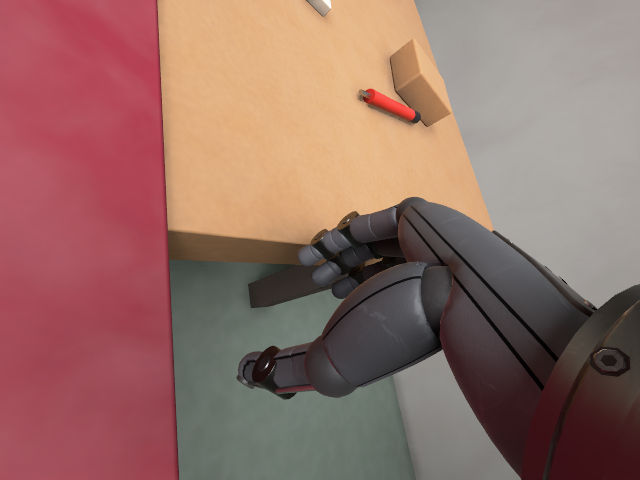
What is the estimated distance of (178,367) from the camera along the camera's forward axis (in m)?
0.801

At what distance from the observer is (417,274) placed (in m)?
0.079

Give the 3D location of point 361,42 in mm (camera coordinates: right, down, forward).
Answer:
(56, -266, 423)

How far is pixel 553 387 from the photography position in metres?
0.046

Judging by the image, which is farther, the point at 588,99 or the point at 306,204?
the point at 588,99

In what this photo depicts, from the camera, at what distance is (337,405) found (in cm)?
114.7

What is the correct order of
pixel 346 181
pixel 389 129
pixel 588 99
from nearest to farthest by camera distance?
1. pixel 346 181
2. pixel 389 129
3. pixel 588 99

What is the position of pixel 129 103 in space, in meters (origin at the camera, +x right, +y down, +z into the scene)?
(-0.088, -0.063, 0.145)

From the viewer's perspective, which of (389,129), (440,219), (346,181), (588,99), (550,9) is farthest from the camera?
(550,9)

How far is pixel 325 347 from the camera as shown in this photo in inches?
3.54

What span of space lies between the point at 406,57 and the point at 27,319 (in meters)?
0.515

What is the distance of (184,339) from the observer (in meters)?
0.833

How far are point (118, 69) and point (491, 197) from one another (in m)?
1.326

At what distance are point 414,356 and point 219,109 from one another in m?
0.181

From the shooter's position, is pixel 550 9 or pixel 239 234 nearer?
pixel 239 234

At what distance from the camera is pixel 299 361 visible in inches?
4.00

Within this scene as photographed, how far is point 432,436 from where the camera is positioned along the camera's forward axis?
130.0cm

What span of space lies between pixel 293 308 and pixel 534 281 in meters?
1.112

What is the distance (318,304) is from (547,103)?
1.118 meters

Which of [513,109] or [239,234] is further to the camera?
[513,109]

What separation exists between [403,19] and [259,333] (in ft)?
3.005

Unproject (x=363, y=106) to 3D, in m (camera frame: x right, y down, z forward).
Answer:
(0.050, -0.153, 0.359)

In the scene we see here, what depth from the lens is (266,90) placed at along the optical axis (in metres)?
0.235
